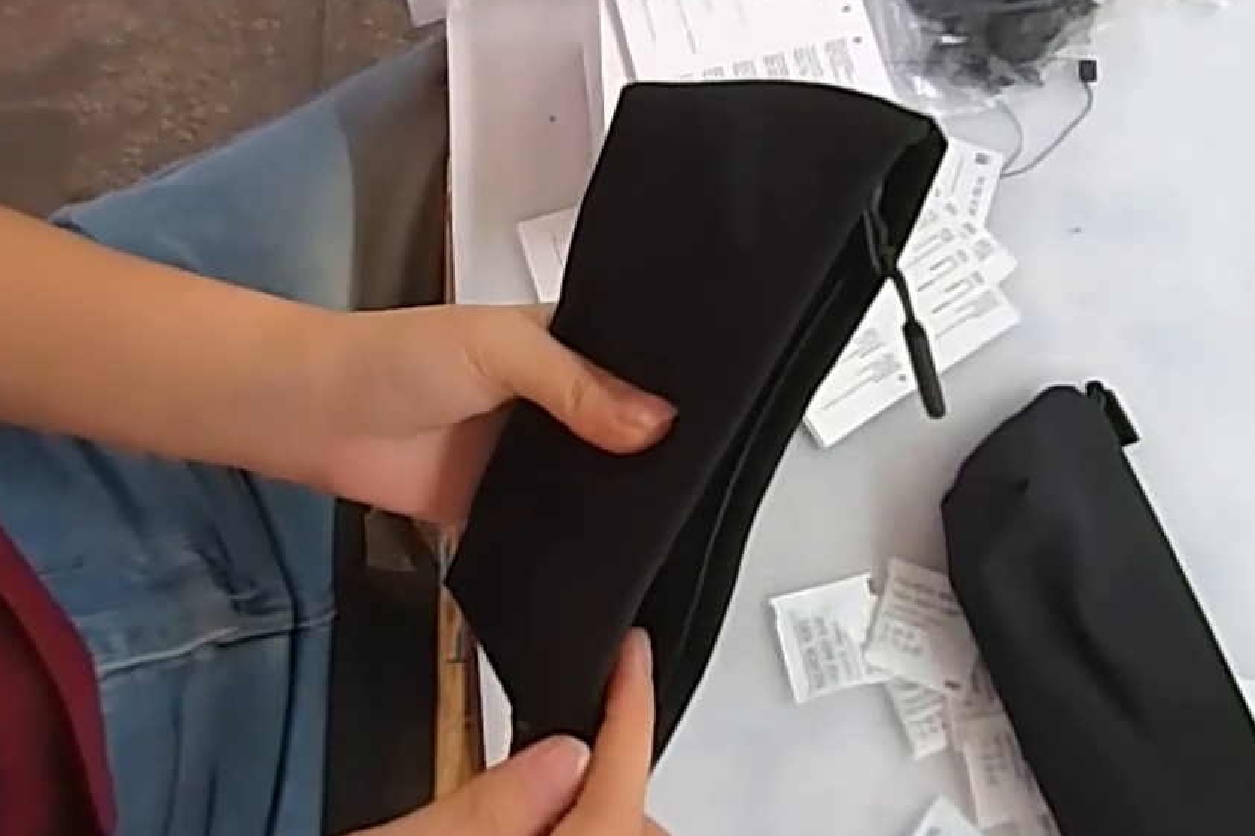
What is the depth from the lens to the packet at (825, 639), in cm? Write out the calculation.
Edges: (816, 585), (843, 693)
Actual size parallel to the image plane ≈ 4.3 cm
Size in pixels = √((843 − 816)² + (693 − 585)²) = 111 px
Focal length ≈ 1090 px
Distance = focal length × actual size ÷ size in pixels = 1090 × 4.3 ÷ 111 = 42.2 cm
